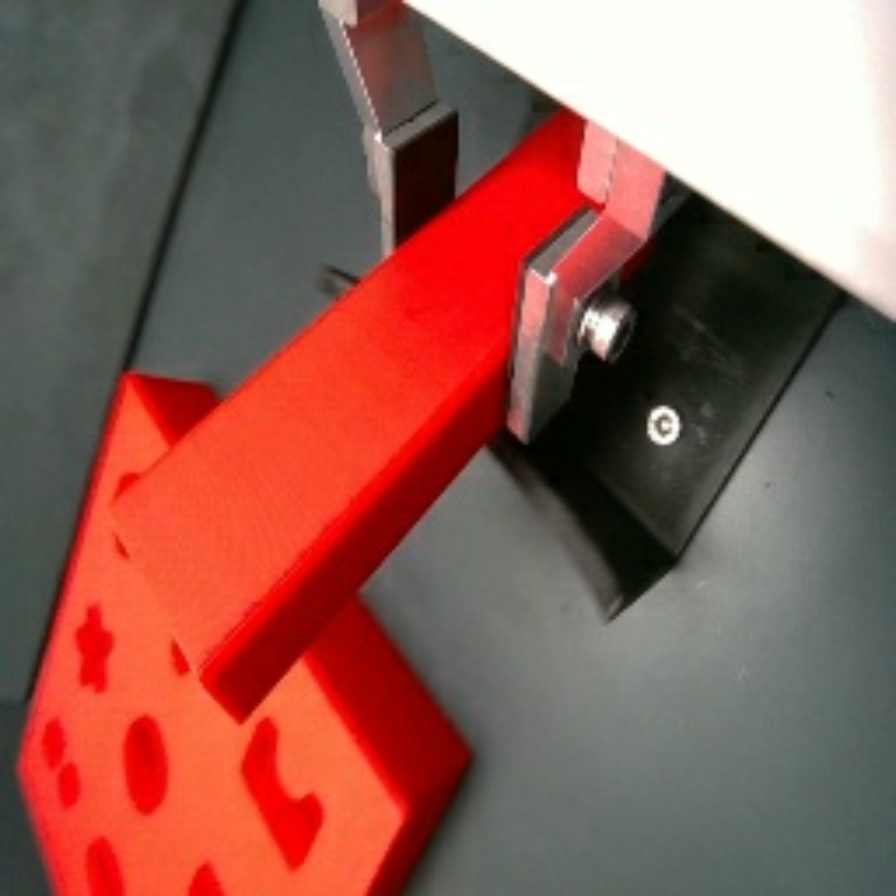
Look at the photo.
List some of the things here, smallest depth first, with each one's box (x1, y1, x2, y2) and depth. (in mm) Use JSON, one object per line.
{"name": "black metal bracket", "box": [494, 200, 840, 616], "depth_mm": 189}
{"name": "red board with holes", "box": [21, 378, 469, 896], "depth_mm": 286}

